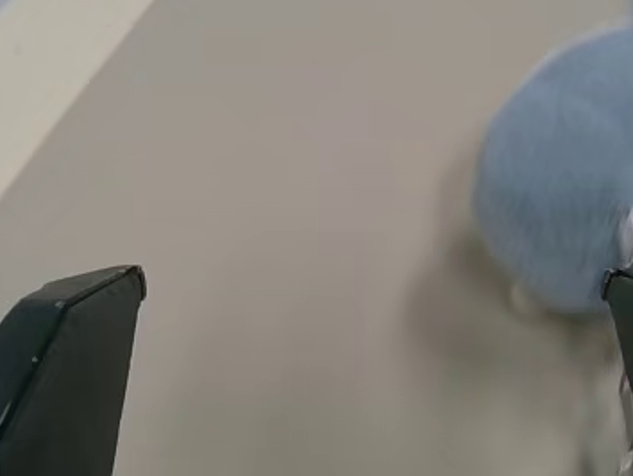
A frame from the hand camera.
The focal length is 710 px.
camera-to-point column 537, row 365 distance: 20.3cm
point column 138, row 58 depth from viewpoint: 43.9cm
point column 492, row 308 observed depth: 22.1cm
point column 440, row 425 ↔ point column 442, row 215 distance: 8.1cm
